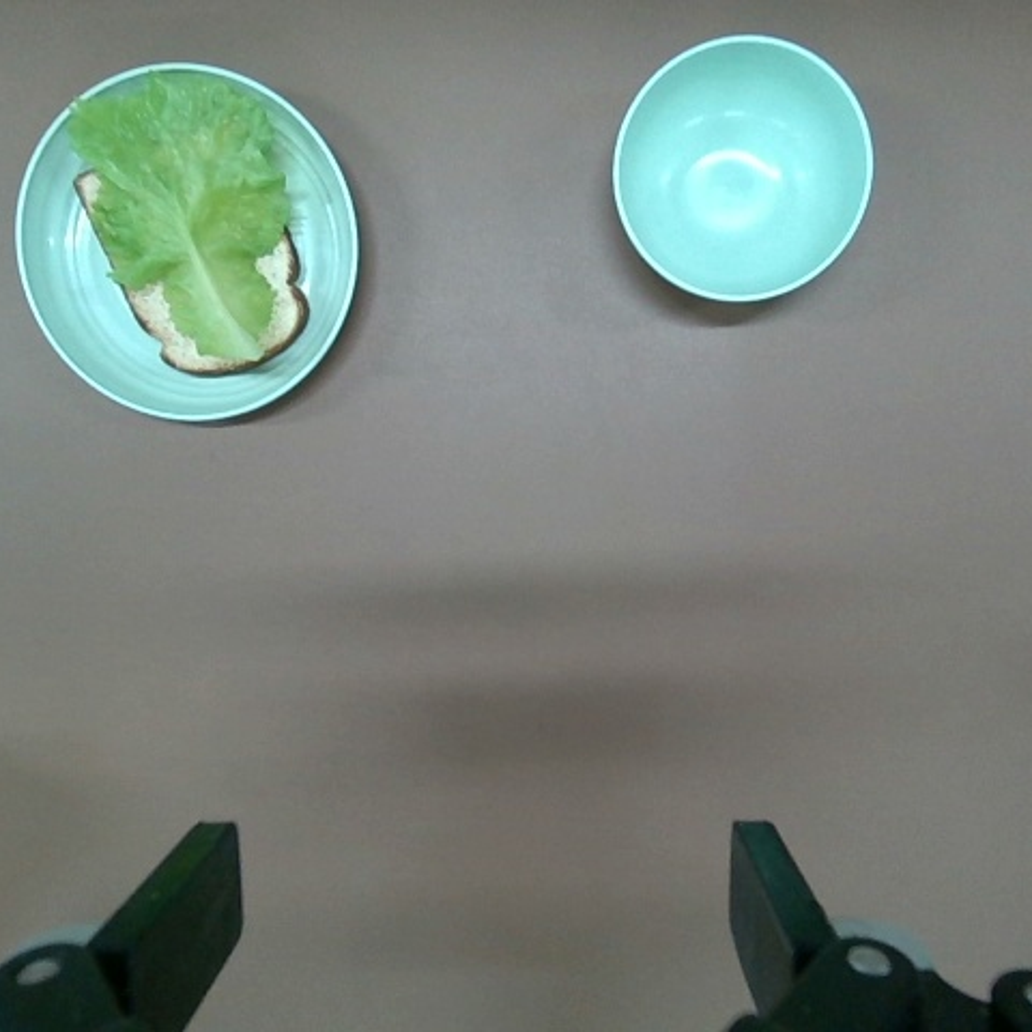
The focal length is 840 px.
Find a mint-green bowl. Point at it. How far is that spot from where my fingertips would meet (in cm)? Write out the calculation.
Where the fingertips would meet: pixel (487, 840), depth: about 16.4 cm
Mint-green bowl: pixel (744, 140), depth: about 46.6 cm
Ahead = object depth - fingertip depth = 46.6 - 16.4 = 30.2 cm
Right of the fingertips: about 12.6 cm
Down from the fingertips: about -27.9 cm
Straight-line distance = sqrt(ahead^2 + right^2 + down^2) = sqrt(30.2^2 + 12.6^2 + (-27.9)^2) = 43.0 cm
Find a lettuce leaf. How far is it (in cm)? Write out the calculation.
Location: (192, 205)
Edges: (155, 73), (230, 355)
Span in the image = sqrt((230 - 155)^2 + (355 - 73)^2) = 292 px
True span: about 16.5 cm
Distance from the camera = focal length * true span / span in the image = 840 * 16.5 / 292 = 47.5 cm
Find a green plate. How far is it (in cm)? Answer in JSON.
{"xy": [82, 310], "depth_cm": 49.2}
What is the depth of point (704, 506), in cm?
50.8
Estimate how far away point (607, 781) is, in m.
0.53
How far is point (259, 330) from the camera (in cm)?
46.6
